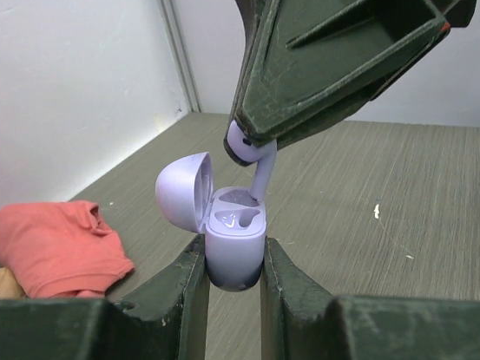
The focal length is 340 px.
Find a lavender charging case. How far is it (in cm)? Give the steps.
Location: (226, 215)
Edge pixels: (178, 160), (260, 273)
Apparent size = √((260 - 178)² + (273 - 160)²) = 140 px
Real size ≈ 4.9 cm
Depth = focal length · real size / apparent size = 340 · 4.9 / 140 = 11.9 cm
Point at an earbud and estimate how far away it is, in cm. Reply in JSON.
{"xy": [263, 155], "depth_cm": 11.8}
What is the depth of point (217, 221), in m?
0.113
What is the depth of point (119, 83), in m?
0.760
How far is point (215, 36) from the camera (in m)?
0.807
